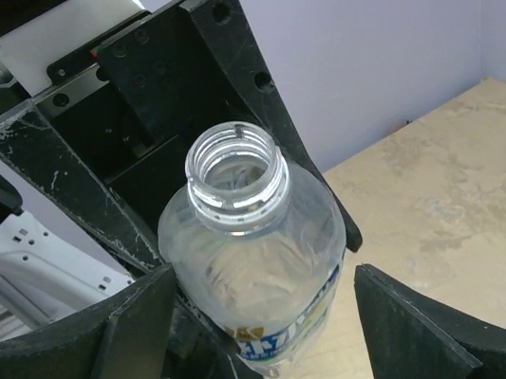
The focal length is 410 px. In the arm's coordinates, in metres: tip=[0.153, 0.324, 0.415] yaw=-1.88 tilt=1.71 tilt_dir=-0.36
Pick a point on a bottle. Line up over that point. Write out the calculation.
Bottle: at (252, 231)
Spot straight below the gripper: (265, 275)
Gap right in the image ≈ 0.006 m (as if seen from straight overhead; perspective puts the point's pixel left of the landing spot)
Gap up in the image ≈ -0.008 m (as if seen from straight overhead; perspective puts the point's pixel above the landing spot)
Image right, in the arm's axes = (cos(yaw), sin(yaw)) = (cos(-1.88), sin(-1.88)) = (-0.304, -0.953)
Image up, in the arm's axes = (-sin(yaw), cos(yaw)) = (0.953, -0.304)
Move = gap right × image right + gap up × image up = 0.006 × (-0.304, -0.953) + (-0.008) × (0.953, -0.304) = (-0.009, -0.003) m
New position = tip + move = (0.153, 0.324) + (-0.009, -0.003) = (0.144, 0.321) m
Distance to move = √((-0.009)² + (-0.003)²) = 0.009 m
Lined up to begin with (within 0.02 m)? 0.009 < 0.02, so yes
